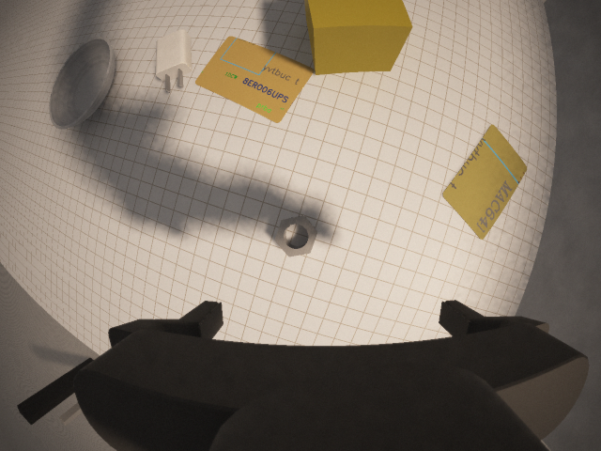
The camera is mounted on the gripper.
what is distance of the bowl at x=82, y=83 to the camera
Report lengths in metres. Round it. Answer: about 0.19 metres
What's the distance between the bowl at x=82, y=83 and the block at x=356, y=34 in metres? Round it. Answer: about 0.29 metres
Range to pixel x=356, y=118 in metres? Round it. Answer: about 0.18 metres
